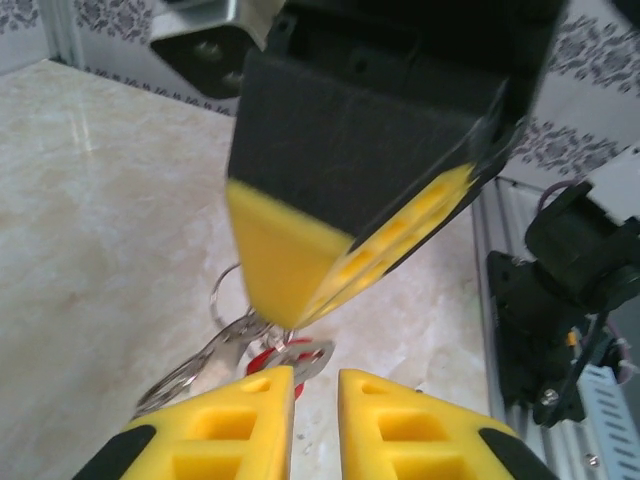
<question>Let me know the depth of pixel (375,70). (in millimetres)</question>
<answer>In this image, the depth of pixel (375,70) is roughly 90 mm.</answer>
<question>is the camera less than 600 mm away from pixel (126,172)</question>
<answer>yes</answer>
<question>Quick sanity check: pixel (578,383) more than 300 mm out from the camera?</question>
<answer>yes</answer>
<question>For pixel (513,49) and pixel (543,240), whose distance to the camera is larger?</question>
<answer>For pixel (513,49) versus pixel (543,240), the deeper object is pixel (543,240).</answer>
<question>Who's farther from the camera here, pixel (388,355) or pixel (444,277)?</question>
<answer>Between pixel (388,355) and pixel (444,277), the one lying at greater depth is pixel (444,277).</answer>
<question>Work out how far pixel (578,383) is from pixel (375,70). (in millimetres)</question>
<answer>The distance separating pixel (578,383) and pixel (375,70) is roughly 393 mm.</answer>
